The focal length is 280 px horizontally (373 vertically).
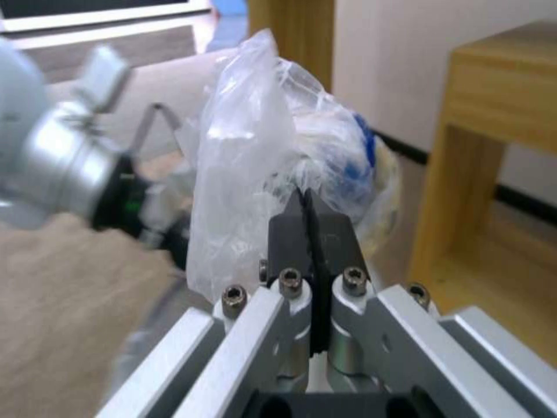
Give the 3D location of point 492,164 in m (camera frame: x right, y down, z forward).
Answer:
(0.536, -0.083, 0.695)

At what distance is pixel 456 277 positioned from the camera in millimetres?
659

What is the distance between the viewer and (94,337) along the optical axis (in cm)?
75.0

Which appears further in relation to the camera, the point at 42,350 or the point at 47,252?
the point at 47,252

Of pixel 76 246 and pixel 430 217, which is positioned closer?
pixel 430 217

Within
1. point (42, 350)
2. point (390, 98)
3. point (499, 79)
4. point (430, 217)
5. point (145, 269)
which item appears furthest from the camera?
point (390, 98)

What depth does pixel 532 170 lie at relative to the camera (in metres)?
0.969

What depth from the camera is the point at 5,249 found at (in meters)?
1.017

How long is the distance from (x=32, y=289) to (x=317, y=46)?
1.185 meters

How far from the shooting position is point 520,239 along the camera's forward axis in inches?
28.56

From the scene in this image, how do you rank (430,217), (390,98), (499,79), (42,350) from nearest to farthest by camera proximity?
(499,79) < (430,217) < (42,350) < (390,98)

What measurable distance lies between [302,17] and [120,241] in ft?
2.998

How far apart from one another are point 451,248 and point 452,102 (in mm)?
333

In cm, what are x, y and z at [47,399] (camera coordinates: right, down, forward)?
(-53.1, 32.9, 64.0)

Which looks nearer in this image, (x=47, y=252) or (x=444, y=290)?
(x=444, y=290)

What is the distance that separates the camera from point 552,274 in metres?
0.641

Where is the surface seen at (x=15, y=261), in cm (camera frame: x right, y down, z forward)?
(-92.2, 13.9, 97.7)

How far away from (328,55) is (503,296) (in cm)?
89.2

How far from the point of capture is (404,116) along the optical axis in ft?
4.338

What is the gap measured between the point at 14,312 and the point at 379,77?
1.568 m

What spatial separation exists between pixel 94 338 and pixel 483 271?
0.999 meters

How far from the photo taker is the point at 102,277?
0.897m

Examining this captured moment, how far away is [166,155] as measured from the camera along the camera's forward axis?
147.9 cm
